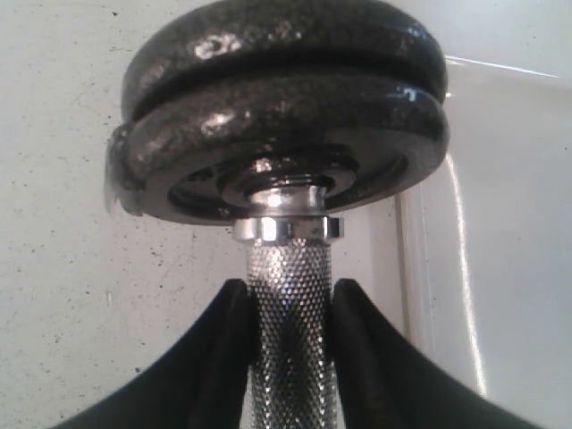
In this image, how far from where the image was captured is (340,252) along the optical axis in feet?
0.62

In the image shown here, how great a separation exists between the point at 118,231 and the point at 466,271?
0.17 metres

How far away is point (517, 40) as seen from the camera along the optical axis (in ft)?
0.92

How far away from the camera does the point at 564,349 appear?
0.841ft

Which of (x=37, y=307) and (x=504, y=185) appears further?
(x=504, y=185)

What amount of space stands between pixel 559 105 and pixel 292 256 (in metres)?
0.28

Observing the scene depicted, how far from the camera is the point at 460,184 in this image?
234 millimetres

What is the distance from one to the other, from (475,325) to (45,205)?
199 mm

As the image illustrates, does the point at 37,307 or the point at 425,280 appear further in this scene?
the point at 425,280

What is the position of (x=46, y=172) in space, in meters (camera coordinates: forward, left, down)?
(0.144, 0.077, -0.007)

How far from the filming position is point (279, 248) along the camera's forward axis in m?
0.09

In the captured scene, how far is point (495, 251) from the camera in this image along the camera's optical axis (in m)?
0.24

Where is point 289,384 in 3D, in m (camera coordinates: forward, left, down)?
(0.090, -0.001, 0.039)

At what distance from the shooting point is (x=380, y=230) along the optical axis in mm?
203

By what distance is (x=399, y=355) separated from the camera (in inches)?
2.89

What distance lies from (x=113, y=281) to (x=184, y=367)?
8.6 centimetres
